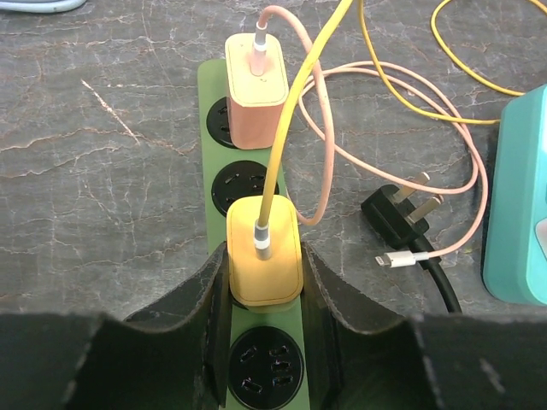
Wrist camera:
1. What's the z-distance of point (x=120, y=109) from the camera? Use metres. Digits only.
0.228
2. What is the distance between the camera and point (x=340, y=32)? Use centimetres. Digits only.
26.9
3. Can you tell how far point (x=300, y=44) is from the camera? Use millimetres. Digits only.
261
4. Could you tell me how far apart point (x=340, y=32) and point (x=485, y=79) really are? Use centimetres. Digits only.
12.2
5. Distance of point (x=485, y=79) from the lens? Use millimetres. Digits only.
265
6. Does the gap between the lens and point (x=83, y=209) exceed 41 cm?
nope
